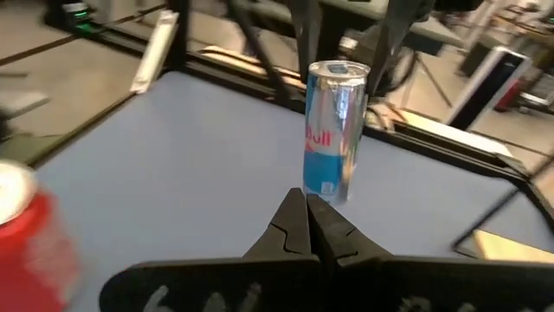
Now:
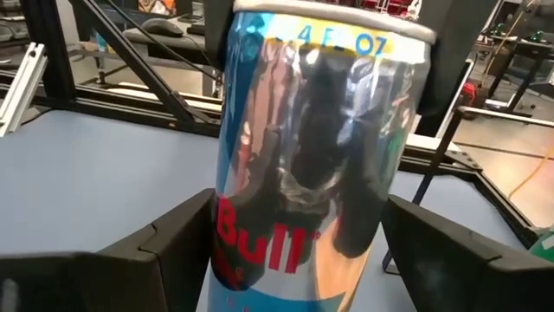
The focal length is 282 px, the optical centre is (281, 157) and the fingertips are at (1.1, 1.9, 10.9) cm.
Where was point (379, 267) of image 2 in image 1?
[451, 245]
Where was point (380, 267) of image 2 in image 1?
[451, 246]
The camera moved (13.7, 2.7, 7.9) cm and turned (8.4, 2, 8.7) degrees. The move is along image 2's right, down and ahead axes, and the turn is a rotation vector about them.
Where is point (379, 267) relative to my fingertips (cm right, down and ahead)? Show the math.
In image 1: (451, 245)
Lens distortion: small
Without the rotation = (451, 245) rotated by (-8.4, -2, -8.7) degrees = (461, 263)
Disparity in x = 461 - 379 = 82 px
Pixels from centre = 461 - 281 = 180 px
Depth = (focal length * move right - pixels from centre * move ahead) / disparity = (282 * 13.7 - 180 * 7.9) / 82 = (3863.4 - 1422) / 82 = 2441.4 / 82 = 29.8 cm
Right of the camera ≈ 10.5 cm
Down from the camera ≈ 11.7 cm
From the fingertips = (right, down, depth) - fingertips = (10.5, 11.7, 29.8) - (1.1, 1.9, 10.9) = (9.4, 9.8, 18.9) cm
Would closing now pinch that exact spot? no
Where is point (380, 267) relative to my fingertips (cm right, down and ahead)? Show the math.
In image 1: (451, 246)
Lens distortion: small
Without the rotation = (451, 246) rotated by (-8.4, -2, -8.7) degrees = (461, 264)
Disparity in x = 461 - 380 = 81 px
Pixels from centre = 461 - 281 = 180 px
Depth = (focal length * move right - pixels from centre * move ahead) / disparity = (282 * 13.7 - 180 * 7.9) / 81 = (3863.4 - 1422) / 81 = 2441.4 / 81 = 30.1 cm
Right of the camera = (x - centre x) * depth / focal length = (380 - 281) * 30.1 / 282 = 10.6 cm
Down from the camera = (y - centre y) * depth / focal length = (267 - 157) * 30.1 / 282 = 11.7 cm
From the fingertips = (right, down, depth) - fingertips = (10.6, 11.7, 30.1) - (1.1, 1.9, 10.9) = (9.5, 9.8, 19.2) cm
Would closing now pinch that exact spot? no
